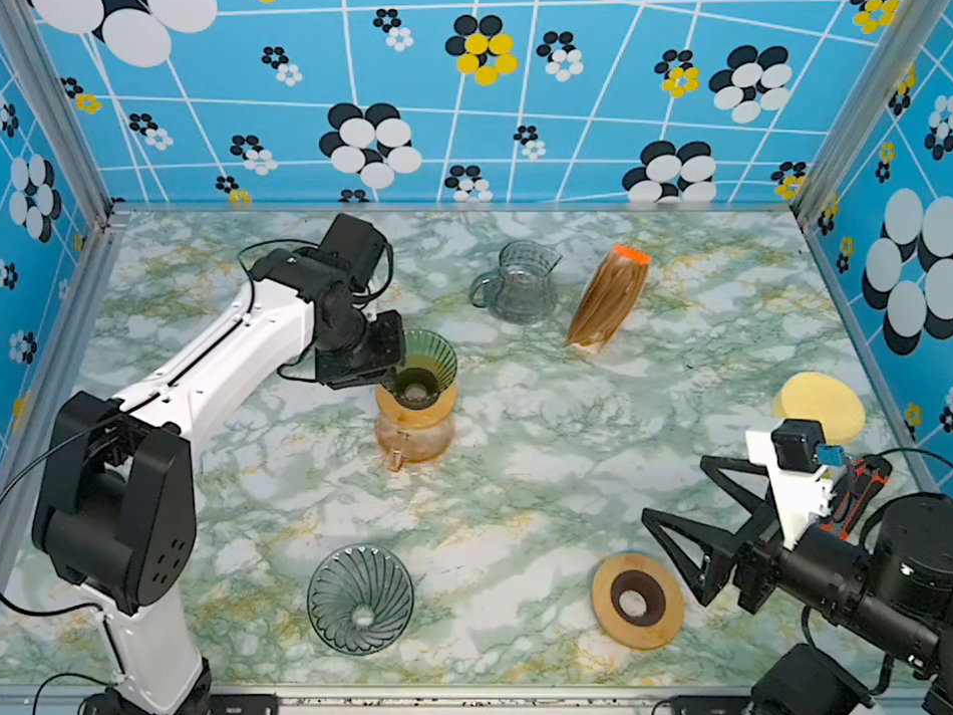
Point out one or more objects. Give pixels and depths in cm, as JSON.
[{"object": "amber glass carafe", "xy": [400, 445], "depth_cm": 96.1}, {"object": "grey glass dripper", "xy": [359, 599], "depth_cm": 82.1}, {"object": "grey glass carafe", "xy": [522, 288], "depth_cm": 103.5}]
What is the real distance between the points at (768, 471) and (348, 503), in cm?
52.0
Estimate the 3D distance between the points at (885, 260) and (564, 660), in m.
0.730
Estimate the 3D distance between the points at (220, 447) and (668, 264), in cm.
72.0
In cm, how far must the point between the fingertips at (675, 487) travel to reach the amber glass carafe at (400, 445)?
39.8
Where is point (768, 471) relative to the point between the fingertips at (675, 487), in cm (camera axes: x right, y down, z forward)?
3.5, -4.0, -9.6
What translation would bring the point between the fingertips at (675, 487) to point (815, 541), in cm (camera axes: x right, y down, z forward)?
7.1, 1.4, -9.3
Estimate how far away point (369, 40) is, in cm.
103.9
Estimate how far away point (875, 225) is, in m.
1.087
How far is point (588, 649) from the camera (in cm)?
80.6
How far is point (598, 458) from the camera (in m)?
0.951
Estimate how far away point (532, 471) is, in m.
0.938
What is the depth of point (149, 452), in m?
0.466
